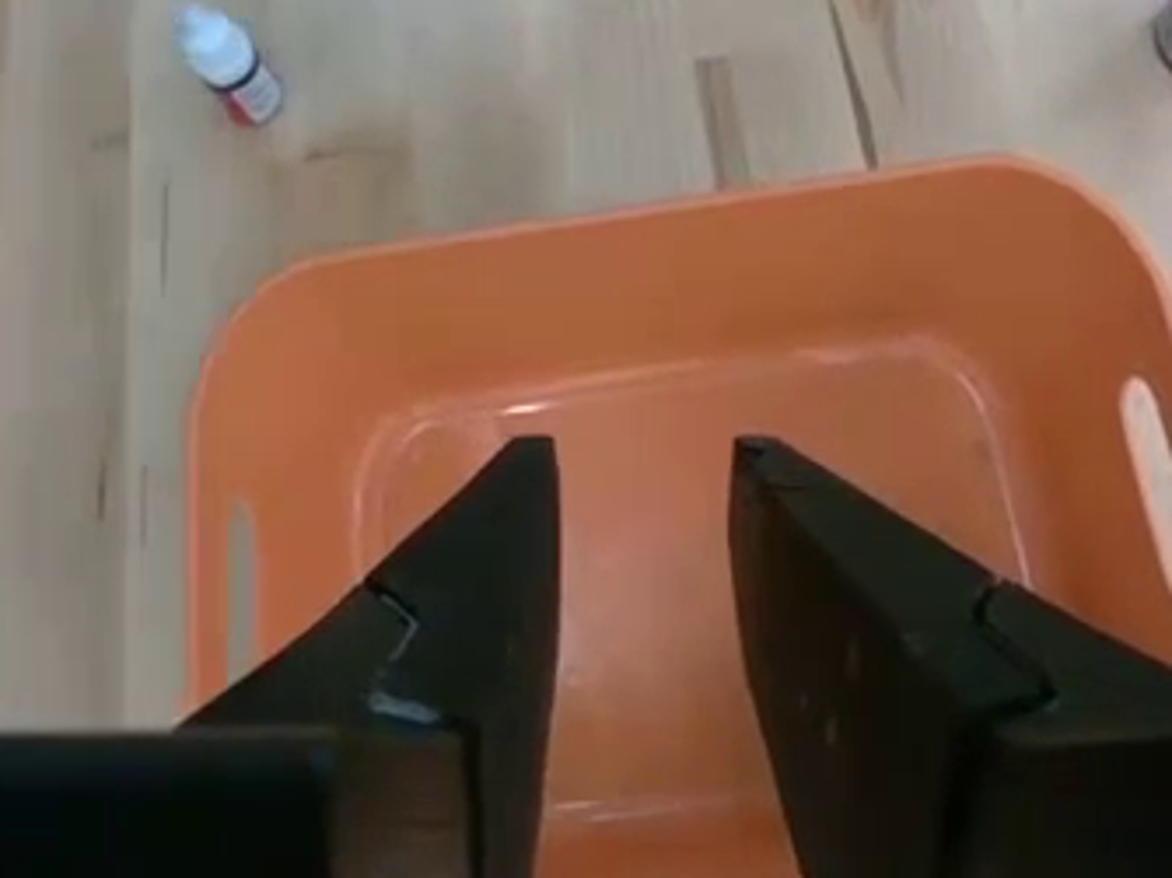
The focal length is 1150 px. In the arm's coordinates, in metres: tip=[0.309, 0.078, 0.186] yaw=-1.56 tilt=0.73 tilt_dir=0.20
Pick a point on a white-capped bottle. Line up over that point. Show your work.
White-capped bottle: at (218, 43)
Going straight down, the gripper lands at: (729, 644)
Offset right in the image ≈ -0.133 m
Offset up in the image ≈ 0.161 m
Image right, in the arm's axes = (cos(yaw), sin(yaw)) = (cos(-1.56), sin(-1.56)) = (0.011, -1.000)
Image up, in the arm's axes = (-sin(yaw), cos(yaw)) = (1.000, 0.011)
Move = offset right × image right + offset up × image up = -0.133 × (0.011, -1.000) + 0.161 × (1.000, 0.011) = (0.160, 0.135) m
Target = tip + move = (0.309, 0.078) + (0.160, 0.135) = (0.469, 0.213) m
Length of the move = √(0.160² + 0.135²) = 0.209 m
Lined up already (within 0.02 m)? 0.209 ≥ 0.02, so no
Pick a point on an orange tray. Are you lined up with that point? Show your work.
Orange tray: at (907, 316)
Going straight down, the gripper lands at: (729, 644)
Offset right in the image ≈ 0.051 m
Offset up in the image ≈ 0.079 m
Image right, in the arm's axes = (cos(yaw), sin(yaw)) = (cos(-1.56), sin(-1.56)) = (0.011, -1.000)
Image up, in the arm's axes = (-sin(yaw), cos(yaw)) = (1.000, 0.011)
Move = offset right × image right + offset up × image up = 0.051 × (0.011, -1.000) + 0.079 × (1.000, 0.011) = (0.080, -0.050) m
Target = tip + move = (0.309, 0.078) + (0.080, -0.050) = (0.389, 0.028) m
Length of the move = √(0.080² + (-0.050)²) = 0.094 m
Lined up (within 0.02 m)? 0.094 ≥ 0.02, so no
